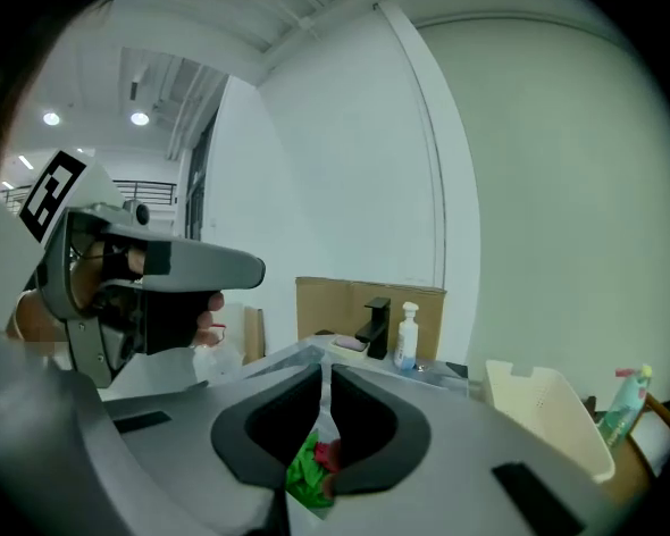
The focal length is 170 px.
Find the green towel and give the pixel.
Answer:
(308, 477)

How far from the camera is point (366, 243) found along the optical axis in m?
0.600

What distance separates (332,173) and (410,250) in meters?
0.451

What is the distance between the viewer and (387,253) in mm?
556

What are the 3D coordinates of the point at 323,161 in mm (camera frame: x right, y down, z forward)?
(-49, -474, 698)

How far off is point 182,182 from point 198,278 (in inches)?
240.70

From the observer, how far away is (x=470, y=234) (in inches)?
15.40

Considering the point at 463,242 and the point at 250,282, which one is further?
the point at 463,242

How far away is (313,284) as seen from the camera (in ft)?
2.357

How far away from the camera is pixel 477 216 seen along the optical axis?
0.378 m

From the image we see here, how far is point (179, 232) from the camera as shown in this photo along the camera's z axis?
3.666 metres

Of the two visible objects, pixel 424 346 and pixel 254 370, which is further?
pixel 424 346

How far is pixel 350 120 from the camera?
0.610 metres

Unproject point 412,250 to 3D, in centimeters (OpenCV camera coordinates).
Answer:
(24.3, -5.6, 51.1)

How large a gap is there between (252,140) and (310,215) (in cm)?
96.4

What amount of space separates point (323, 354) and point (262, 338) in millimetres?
682

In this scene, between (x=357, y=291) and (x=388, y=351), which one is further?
(x=357, y=291)

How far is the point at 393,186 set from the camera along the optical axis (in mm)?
537
